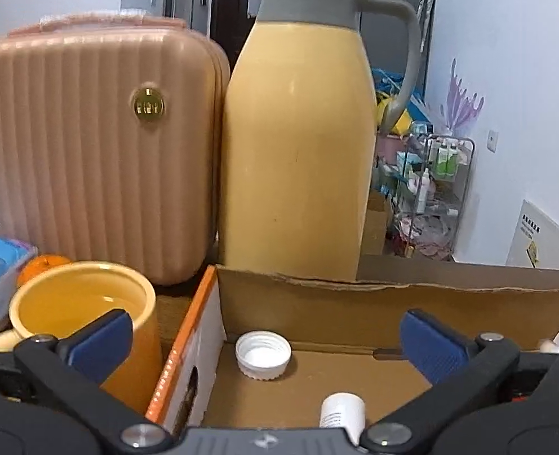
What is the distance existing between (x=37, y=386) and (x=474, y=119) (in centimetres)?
208.6

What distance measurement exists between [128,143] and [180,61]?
0.079 metres

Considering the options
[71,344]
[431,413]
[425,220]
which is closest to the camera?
[431,413]

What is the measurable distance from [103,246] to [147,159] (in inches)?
3.82

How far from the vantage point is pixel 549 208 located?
116.4 centimetres

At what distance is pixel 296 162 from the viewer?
33.3cm

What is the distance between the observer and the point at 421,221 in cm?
200.5

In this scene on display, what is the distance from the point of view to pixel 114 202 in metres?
0.345

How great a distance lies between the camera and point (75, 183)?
339 mm

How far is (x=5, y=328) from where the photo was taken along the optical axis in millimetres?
297

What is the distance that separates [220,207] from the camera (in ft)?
1.238

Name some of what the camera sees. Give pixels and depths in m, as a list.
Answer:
- yellow jug (298, 148): 0.328 m
- white cap (263, 354): 0.302 m
- cardboard box (382, 301): 0.311 m

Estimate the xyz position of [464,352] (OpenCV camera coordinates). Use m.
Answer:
(0.047, 0.032, 0.096)

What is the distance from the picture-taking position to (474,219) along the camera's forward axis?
177.4 cm

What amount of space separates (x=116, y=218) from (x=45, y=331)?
0.132 meters

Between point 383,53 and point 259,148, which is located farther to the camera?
point 383,53

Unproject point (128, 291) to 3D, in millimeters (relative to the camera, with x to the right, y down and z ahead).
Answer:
(-103, 44, 274)

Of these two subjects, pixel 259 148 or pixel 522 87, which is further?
pixel 522 87
